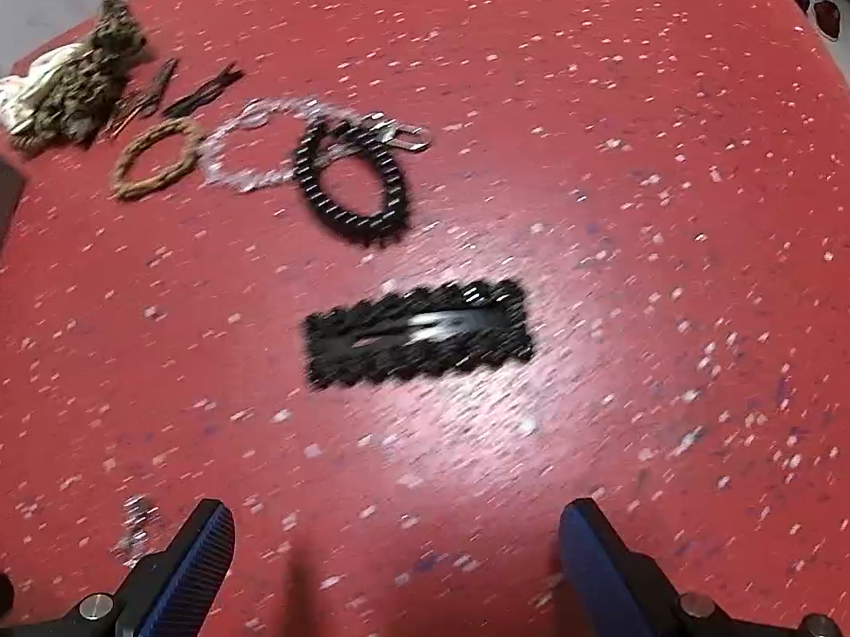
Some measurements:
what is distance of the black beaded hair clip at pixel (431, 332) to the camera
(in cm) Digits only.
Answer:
16.2
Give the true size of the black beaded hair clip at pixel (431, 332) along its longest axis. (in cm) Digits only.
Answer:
7.7
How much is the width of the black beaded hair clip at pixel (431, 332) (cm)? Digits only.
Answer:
2.8
